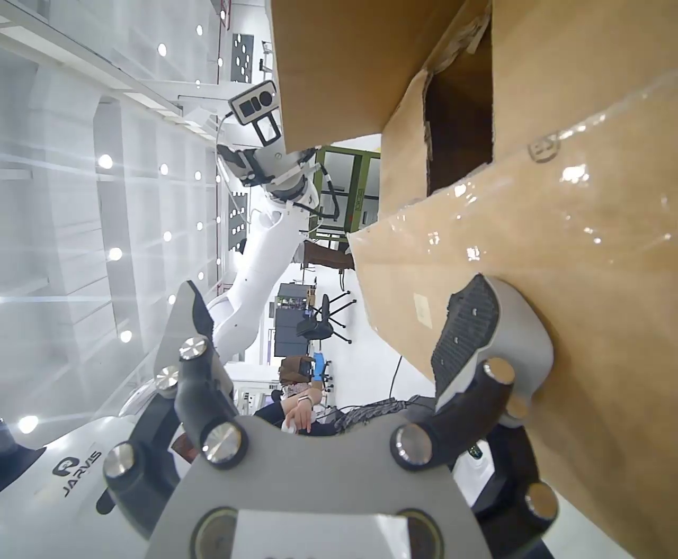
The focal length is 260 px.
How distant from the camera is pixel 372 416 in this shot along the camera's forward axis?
970mm

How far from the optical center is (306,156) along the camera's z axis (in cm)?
30.7

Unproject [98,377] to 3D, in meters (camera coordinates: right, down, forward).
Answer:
(-3.685, 1.680, 3.784)

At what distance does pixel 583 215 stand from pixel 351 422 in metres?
1.149

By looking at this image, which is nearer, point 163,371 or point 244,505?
point 244,505

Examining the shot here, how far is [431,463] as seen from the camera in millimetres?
51

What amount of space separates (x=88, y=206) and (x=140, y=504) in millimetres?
5234

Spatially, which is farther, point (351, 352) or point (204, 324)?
point (351, 352)

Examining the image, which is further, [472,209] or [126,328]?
[126,328]

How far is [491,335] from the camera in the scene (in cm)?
7.1

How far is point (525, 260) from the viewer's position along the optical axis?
85 mm

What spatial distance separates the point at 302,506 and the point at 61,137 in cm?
514.3

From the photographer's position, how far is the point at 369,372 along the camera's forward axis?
2.592 m

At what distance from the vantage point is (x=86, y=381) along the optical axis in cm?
357.2

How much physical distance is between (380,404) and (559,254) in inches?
43.72

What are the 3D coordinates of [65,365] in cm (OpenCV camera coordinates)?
(-373.8, 131.9, 329.4)

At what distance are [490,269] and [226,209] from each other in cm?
715.7

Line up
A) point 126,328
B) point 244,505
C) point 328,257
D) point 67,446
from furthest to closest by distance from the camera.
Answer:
point 126,328 → point 328,257 → point 67,446 → point 244,505

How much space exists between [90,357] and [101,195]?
2535 millimetres

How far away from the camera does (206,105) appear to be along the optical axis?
15.950 ft

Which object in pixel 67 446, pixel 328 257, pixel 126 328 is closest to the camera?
pixel 67 446

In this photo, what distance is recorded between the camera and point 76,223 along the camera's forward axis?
11.388ft

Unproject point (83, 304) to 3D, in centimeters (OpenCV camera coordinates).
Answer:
(-373.8, 48.4, 361.0)
